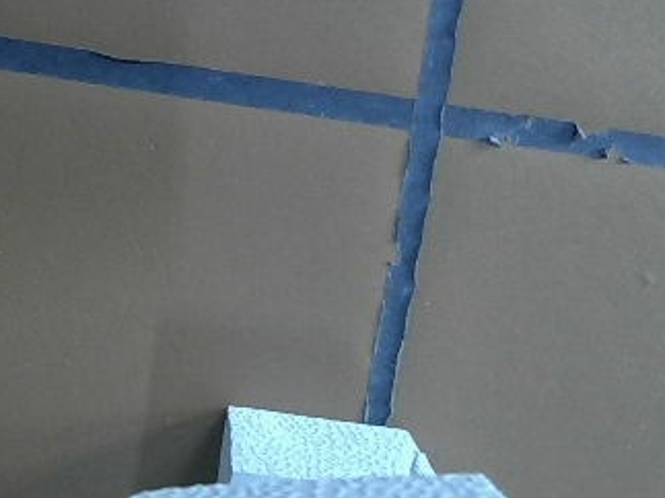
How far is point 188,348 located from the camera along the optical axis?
30.1 centimetres

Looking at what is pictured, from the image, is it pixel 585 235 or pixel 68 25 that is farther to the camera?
pixel 585 235

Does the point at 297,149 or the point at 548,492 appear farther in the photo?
the point at 548,492

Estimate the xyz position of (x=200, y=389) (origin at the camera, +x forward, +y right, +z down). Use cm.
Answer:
(30.3, -4.2, 4.5)

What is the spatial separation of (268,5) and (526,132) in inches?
3.54

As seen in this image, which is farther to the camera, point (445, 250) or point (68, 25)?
point (445, 250)

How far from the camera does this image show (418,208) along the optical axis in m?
0.306

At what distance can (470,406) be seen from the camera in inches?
12.44

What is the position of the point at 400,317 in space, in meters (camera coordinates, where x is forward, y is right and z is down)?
(0.309, 0.022, 0.022)

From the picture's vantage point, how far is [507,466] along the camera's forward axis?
32.0 centimetres

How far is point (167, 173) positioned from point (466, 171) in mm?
94

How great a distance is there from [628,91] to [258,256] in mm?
128

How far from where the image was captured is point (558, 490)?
32.4 cm

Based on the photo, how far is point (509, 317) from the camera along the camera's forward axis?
0.314 metres

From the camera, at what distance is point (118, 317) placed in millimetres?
297

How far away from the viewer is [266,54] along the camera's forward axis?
0.964ft

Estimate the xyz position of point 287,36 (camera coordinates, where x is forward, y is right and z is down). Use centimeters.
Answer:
(29.4, -1.4, -6.5)

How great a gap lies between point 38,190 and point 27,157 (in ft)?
0.034

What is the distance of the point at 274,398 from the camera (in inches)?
12.07
